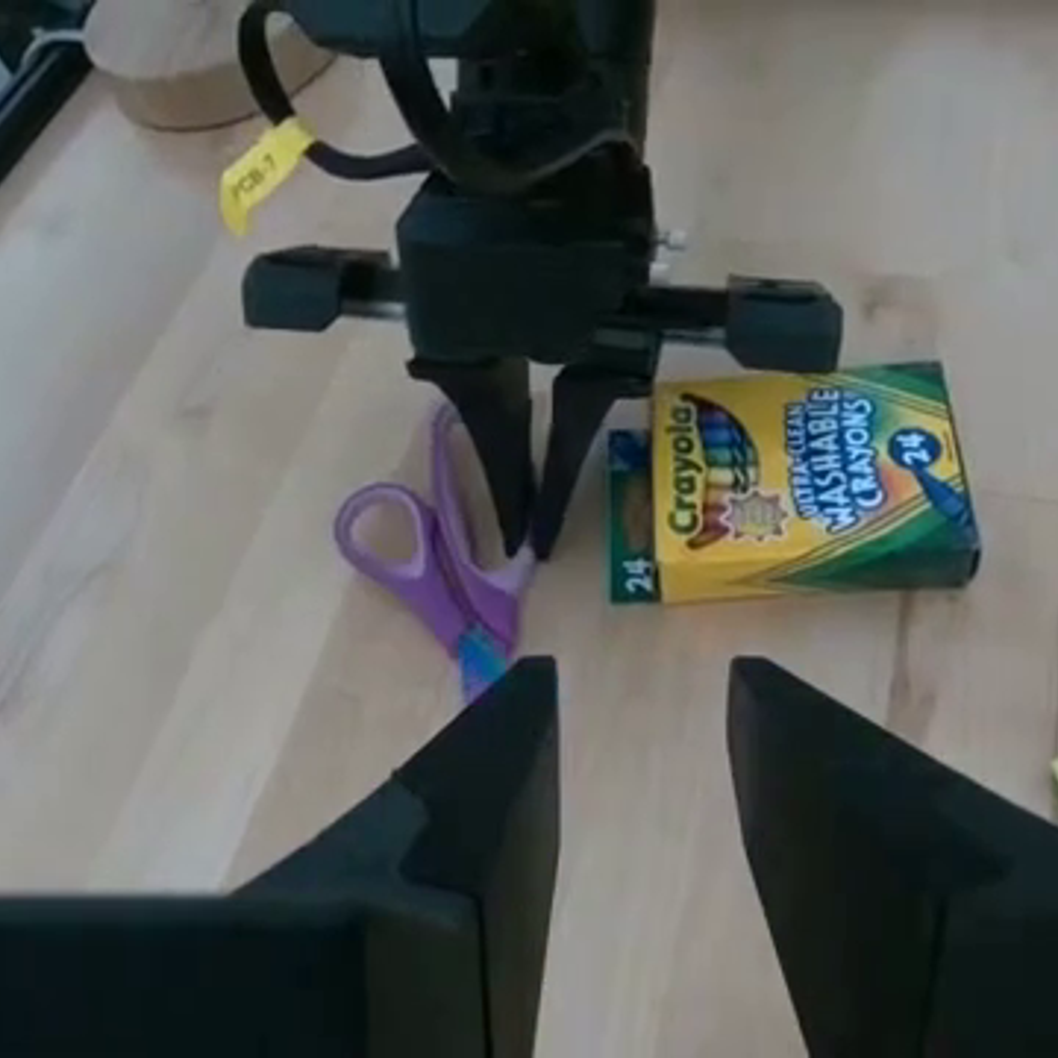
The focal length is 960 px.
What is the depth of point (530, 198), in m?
0.260
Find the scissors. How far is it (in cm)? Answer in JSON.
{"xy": [421, 559], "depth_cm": 33.5}
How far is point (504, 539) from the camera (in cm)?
33.6
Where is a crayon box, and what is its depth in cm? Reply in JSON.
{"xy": [794, 489], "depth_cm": 30.2}
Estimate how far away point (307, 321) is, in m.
0.297
